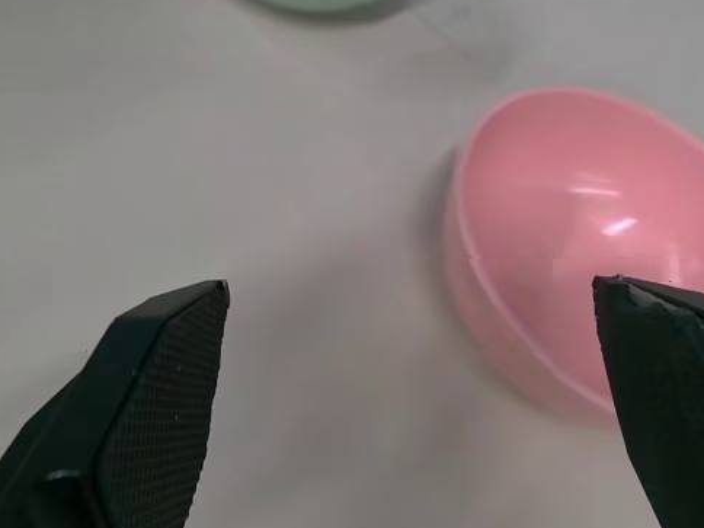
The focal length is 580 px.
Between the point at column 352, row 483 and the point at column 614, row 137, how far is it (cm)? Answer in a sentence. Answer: The point at column 614, row 137 and the point at column 352, row 483 sit about 18.2 centimetres from each other.
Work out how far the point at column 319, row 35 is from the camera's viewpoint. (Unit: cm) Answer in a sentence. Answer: From where the picture was taken, the point at column 319, row 35 is about 28.8 centimetres away.
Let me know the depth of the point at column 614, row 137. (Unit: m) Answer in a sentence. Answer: The point at column 614, row 137 has a depth from the camera of 0.247 metres.
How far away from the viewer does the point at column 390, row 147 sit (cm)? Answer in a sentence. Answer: The depth of the point at column 390, row 147 is 26.4 centimetres.
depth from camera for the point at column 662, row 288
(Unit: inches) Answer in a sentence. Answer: The z-distance from the camera to the point at column 662, row 288 is 3.5 inches.
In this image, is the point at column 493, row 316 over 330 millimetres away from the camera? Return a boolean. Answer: false
